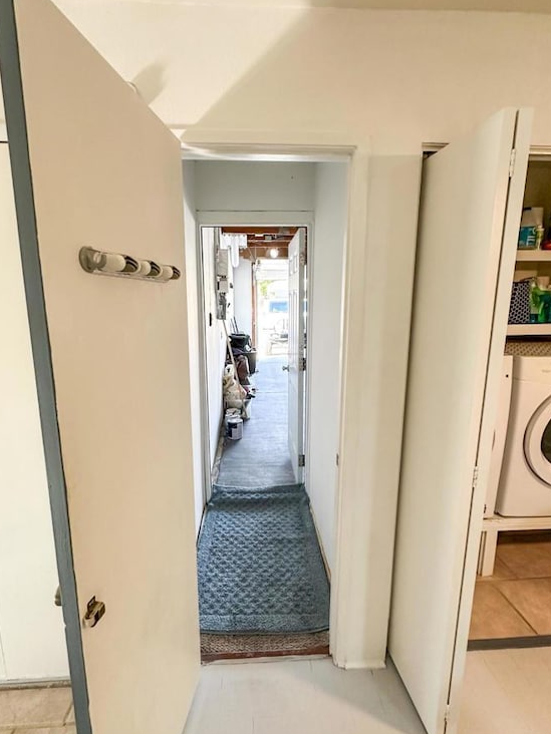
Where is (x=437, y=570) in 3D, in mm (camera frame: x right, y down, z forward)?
(538, 677, 1241)

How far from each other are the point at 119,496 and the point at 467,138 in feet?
4.39

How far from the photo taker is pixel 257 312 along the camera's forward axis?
9140mm

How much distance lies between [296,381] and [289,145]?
2.09 meters

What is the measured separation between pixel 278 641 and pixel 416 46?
2.50 m

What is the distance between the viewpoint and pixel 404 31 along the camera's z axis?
47.2 inches

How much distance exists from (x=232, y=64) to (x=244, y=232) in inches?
116

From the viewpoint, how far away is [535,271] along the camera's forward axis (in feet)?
7.45

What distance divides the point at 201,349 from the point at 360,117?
1767 millimetres

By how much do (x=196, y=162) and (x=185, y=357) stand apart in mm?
1607

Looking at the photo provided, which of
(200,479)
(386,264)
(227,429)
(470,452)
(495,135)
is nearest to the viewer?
(495,135)

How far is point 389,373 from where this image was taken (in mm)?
1391

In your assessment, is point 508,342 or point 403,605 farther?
point 508,342

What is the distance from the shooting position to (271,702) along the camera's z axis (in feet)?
4.86

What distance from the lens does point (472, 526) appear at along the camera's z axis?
45.2 inches

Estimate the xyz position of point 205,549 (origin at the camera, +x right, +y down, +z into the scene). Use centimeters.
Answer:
(-45, 115, 230)

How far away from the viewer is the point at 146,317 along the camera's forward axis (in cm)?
96

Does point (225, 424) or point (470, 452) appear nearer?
point (470, 452)

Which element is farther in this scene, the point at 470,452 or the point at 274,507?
the point at 274,507

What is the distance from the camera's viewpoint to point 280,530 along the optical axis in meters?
2.49

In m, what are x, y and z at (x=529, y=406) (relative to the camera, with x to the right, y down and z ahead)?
(1.27, 0.19, 1.84)

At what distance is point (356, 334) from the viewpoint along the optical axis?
135 cm

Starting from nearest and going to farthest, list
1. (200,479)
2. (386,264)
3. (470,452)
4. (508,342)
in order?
(470,452) → (386,264) → (508,342) → (200,479)
